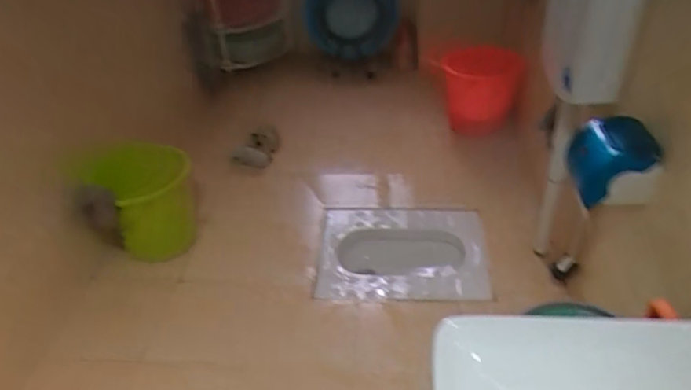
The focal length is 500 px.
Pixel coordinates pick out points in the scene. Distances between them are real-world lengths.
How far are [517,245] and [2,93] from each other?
4.847 feet

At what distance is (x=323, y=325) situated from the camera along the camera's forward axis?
1491 mm

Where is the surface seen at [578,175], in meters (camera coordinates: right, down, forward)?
(0.499, -0.041, 1.063)

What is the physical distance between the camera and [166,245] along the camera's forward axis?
162.9 centimetres

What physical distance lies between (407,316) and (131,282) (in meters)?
0.842

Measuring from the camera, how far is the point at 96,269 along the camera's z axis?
1.483 m

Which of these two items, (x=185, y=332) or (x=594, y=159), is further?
(x=185, y=332)

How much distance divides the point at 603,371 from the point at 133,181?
1.361 metres

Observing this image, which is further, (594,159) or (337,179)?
(337,179)

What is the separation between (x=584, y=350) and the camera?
431mm

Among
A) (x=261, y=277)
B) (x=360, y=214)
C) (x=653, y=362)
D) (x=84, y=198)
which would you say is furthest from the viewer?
(x=360, y=214)

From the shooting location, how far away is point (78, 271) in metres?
1.438

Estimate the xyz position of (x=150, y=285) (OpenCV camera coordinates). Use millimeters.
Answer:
(-601, 280, 1530)

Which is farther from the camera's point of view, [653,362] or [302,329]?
[302,329]

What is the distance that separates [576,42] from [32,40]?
1.209m

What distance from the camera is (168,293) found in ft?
4.983

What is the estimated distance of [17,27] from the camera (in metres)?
0.954

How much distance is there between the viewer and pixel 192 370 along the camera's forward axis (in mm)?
1375

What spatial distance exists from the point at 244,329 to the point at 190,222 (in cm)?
38.9

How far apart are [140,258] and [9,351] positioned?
0.481 metres

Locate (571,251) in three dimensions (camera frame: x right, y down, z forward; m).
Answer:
(0.633, 0.157, 1.392)

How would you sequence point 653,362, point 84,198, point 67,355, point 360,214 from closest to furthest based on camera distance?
point 653,362 → point 67,355 → point 84,198 → point 360,214

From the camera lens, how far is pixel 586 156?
1025 mm
